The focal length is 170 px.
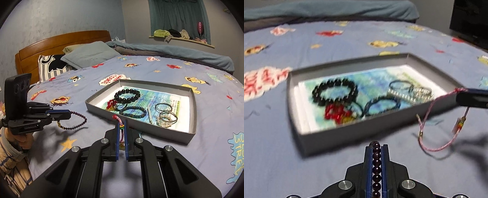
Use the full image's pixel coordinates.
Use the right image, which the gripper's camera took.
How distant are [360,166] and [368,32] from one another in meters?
0.780

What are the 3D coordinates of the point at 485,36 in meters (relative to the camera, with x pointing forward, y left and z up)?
(1.226, -1.091, 0.607)

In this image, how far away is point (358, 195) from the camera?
0.073 metres

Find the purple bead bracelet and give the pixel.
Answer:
[377,170]

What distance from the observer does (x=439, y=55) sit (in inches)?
22.24

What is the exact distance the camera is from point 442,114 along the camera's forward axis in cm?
26.5

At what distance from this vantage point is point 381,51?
0.539m

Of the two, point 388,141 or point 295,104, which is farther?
point 295,104

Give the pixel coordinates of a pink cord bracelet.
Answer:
[436,126]

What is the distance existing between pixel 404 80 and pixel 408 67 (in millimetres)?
78

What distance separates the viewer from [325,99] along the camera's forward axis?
10.89 inches

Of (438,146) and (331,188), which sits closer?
(331,188)

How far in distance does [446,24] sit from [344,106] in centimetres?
207.4

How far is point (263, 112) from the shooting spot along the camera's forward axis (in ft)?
0.812

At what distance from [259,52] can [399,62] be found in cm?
47.9

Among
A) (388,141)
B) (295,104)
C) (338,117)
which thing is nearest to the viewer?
(388,141)

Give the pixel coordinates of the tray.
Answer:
(350,132)

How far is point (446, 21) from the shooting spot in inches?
70.67

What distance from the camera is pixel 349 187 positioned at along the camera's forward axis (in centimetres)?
7.4

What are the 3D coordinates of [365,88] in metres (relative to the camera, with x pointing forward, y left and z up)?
(0.327, 0.001, 0.019)
